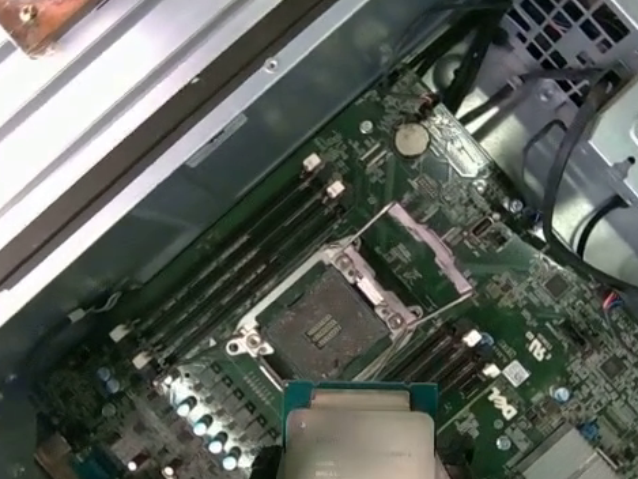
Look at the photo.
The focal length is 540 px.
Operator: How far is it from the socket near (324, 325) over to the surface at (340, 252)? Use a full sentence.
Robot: The distance separating the socket near (324, 325) and the surface at (340, 252) is roughly 1.8 inches.
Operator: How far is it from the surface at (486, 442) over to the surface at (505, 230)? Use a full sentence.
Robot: The distance separating the surface at (486, 442) and the surface at (505, 230) is roughly 5.0 inches.
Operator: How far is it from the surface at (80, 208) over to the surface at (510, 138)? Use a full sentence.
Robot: The distance separating the surface at (80, 208) and the surface at (510, 138) is roughly 10.3 inches.
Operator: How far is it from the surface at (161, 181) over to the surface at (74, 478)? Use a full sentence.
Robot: The distance separating the surface at (161, 181) and the surface at (74, 478) is roughly 8.6 inches.
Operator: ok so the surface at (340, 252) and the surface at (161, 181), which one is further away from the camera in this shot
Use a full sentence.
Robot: Measured from the camera, the farther of the surface at (340, 252) and the surface at (161, 181) is the surface at (340, 252).
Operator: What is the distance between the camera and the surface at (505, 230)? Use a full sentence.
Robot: From the look of it, the surface at (505, 230) is 12.6 inches from the camera.
